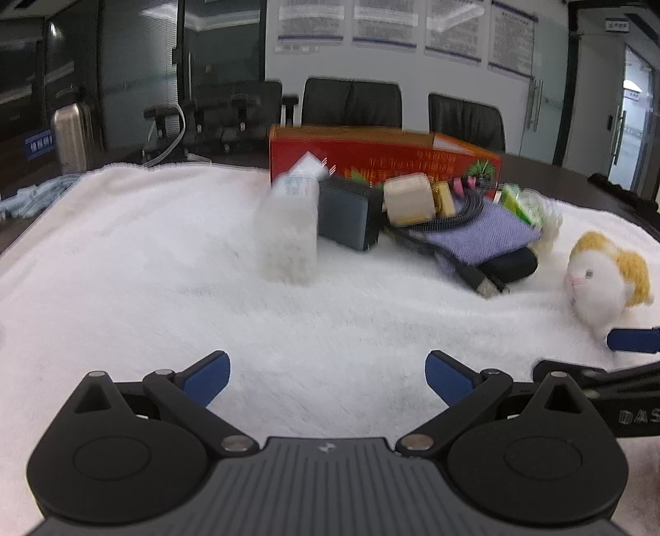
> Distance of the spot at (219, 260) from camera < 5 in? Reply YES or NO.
NO
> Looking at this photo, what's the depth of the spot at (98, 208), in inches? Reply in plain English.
From where the picture was taken, the spot at (98, 208) is about 12.8 in away.
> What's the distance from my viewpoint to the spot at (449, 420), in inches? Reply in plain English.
The distance between the camera and the spot at (449, 420) comes out to 2.7 in.
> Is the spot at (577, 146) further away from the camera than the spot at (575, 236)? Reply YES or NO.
YES
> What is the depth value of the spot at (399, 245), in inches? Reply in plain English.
The spot at (399, 245) appears at a camera distance of 10.6 in.
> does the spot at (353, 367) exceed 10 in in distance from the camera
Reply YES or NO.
NO
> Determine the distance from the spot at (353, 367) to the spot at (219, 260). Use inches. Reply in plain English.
Measured point to point, the spot at (353, 367) and the spot at (219, 260) are 5.5 in apart.
